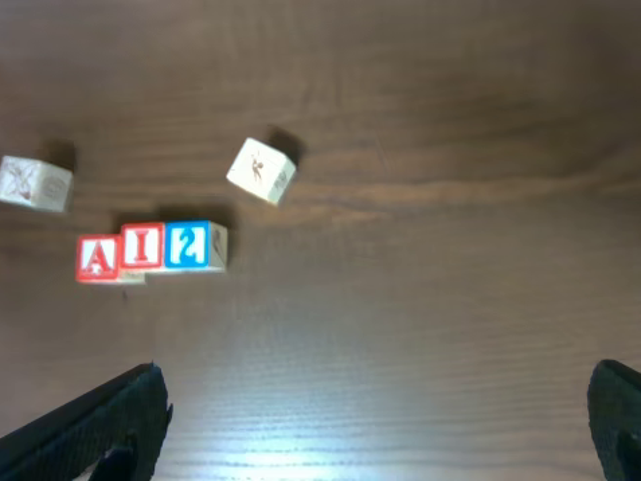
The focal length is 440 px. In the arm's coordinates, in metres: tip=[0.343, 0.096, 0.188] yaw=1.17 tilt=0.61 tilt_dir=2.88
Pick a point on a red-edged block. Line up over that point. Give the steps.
Red-edged block: pixel (143, 238)
Spot straight below the gripper: (399, 344)
Error right in the picture ~ -0.163 m
Error up in the picture ~ 0.065 m
Picture right, in the arm's axes = (cos(yaw), sin(yaw)) = (cos(1.17), sin(1.17)) = (0.390, 0.921)
Picture up, in the arm's axes = (-sin(yaw), cos(yaw)) = (-0.921, 0.390)
Move = error right * picture right + error up * picture up = -0.163 * (0.390, 0.921) + 0.065 * (-0.921, 0.390) = (-0.123, -0.125) m
Goal = tip + move = (0.343, 0.096) + (-0.123, -0.125) = (0.220, -0.029) m
Distance to move = sqrt((-0.123)**2 + (-0.125)**2) = 0.175 m
Lined up to begin with (within 0.02 m)? 0.175 >= 0.02, so no
